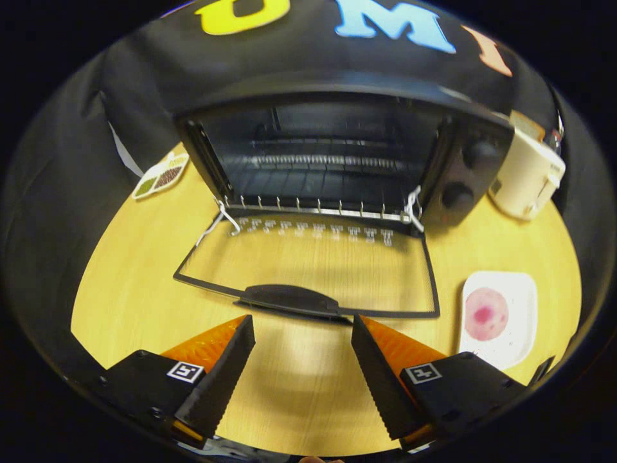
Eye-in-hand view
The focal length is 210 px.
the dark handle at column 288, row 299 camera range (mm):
176
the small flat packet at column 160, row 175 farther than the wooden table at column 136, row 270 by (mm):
107
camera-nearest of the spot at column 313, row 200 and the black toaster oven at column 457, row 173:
black toaster oven at column 457, row 173
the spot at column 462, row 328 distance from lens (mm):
146
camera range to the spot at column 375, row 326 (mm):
117
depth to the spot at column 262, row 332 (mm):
184
